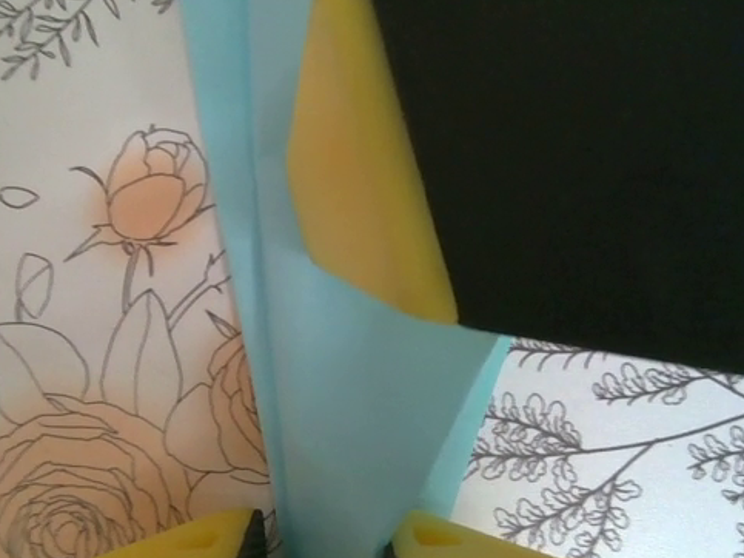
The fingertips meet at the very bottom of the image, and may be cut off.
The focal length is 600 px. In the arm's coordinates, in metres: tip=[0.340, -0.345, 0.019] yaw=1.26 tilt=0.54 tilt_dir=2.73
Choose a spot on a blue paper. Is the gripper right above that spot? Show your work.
Blue paper: at (364, 386)
Going straight down, the gripper lands at: (317, 533)
Offset right in the image ~ 0.007 m
Offset up in the image ~ 0.023 m
Image right, in the arm's axes = (cos(yaw), sin(yaw)) = (cos(1.26), sin(1.26)) = (0.306, 0.952)
Image up, in the arm's axes = (-sin(yaw), cos(yaw)) = (-0.952, 0.306)
Move = offset right * image right + offset up * image up = 0.007 * (0.306, 0.952) + 0.023 * (-0.952, 0.306) = (-0.020, 0.014) m
Goal = tip + move = (0.340, -0.345) + (-0.020, 0.014) = (0.320, -0.331) m
Length of the move = sqrt((-0.020)**2 + 0.014**2) = 0.024 m
Lined up (within 0.02 m)? 0.024 >= 0.02, so no
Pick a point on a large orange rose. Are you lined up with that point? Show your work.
Large orange rose: at (82, 481)
Going straight down, the gripper lands at: (317, 533)
Offset right in the image ~ -0.037 m
Offset up in the image ~ 0.008 m
Image right, in the arm's axes = (cos(yaw), sin(yaw)) = (cos(1.26), sin(1.26)) = (0.306, 0.952)
Image up, in the arm's axes = (-sin(yaw), cos(yaw)) = (-0.952, 0.306)
Move = offset right * image right + offset up * image up = -0.037 * (0.306, 0.952) + 0.008 * (-0.952, 0.306) = (-0.019, -0.033) m
Goal = tip + move = (0.340, -0.345) + (-0.019, -0.033) = (0.321, -0.378) m
Length of the move = sqrt((-0.019)**2 + (-0.033)**2) = 0.038 m
Lined up (within 0.02 m)? 0.038 >= 0.02, so no
